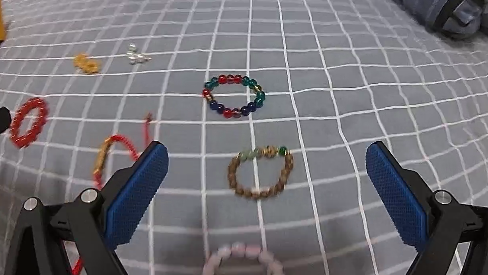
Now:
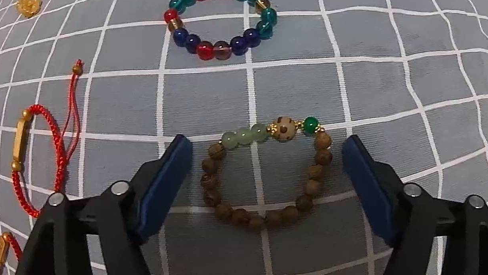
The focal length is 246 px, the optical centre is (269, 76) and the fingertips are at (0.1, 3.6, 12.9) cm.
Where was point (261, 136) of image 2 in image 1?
[258, 155]
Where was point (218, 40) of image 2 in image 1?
[234, 107]
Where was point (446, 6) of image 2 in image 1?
[373, 81]
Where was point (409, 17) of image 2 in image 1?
[344, 92]
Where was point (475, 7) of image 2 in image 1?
[398, 78]
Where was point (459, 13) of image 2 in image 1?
[382, 85]
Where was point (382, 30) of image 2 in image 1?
[325, 101]
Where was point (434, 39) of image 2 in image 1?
[360, 103]
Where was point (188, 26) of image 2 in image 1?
[217, 99]
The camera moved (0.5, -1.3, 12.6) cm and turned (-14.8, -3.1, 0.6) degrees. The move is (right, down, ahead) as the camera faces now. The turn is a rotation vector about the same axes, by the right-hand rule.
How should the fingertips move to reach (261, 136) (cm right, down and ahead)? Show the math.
Match in image 1: (258, 155)
Lens distortion: too large to triangulate
Depth ≈ 11.4 cm
Right of the camera = (x - centre x) · depth / focal length = (261 - 269) · 11.4 / 246 = -0.4 cm
Down from the camera = (y - centre y) · depth / focal length = (136 - 76) · 11.4 / 246 = 2.8 cm
Offset = (right, down, depth) - fingertips = (-0.4, 2.8, 11.4) - (0.1, 3.6, 12.9) = (-0.5, -0.8, -1.5) cm
Between the fingers? maybe
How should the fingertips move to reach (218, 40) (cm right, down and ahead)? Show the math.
Match in image 1: (234, 107)
Lens distortion: small
With the camera's turn undone = (234, 107) rotated by (14.8, 3.1, -0.6) degrees = (248, 43)
Parallax in x = 248 - 218 = 30 px
Pixels from centre = 248 - 269 = -21 px
Depth = (focal length · move right - pixels from centre · move ahead) / parallax = (246 · 0.5 - (-21) · 12.6) / 30 = (123 - (-264.6)) / 30 = 387.6 / 30 = 12.9 cm
Right of the camera = (x - centre x) · depth / focal length = (218 - 269) · 12.9 / 246 = -2.7 cm
Down from the camera = (y - centre y) · depth / focal length = (40 - 76) · 12.9 / 246 = -1.9 cm
Offset = (right, down, depth) - fingertips = (-2.7, -1.9, 12.9) - (0.1, 3.6, 12.9) = (-2.8, -5.5, 0.0) cm
Between the fingers? no
